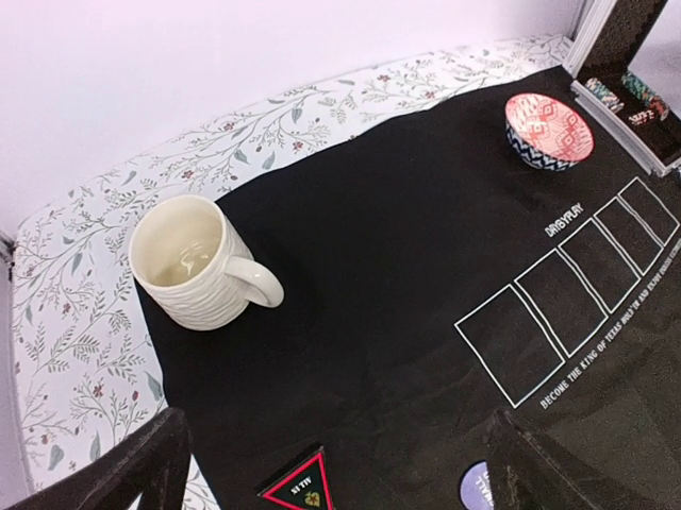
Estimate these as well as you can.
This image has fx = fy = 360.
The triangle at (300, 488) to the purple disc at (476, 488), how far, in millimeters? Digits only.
142

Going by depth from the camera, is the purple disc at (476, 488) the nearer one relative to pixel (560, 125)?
Yep.

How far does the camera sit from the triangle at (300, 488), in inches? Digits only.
9.5

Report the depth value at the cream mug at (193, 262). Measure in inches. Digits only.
13.4

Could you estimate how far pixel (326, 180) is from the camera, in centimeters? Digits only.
39.8

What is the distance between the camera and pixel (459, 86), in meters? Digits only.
0.486

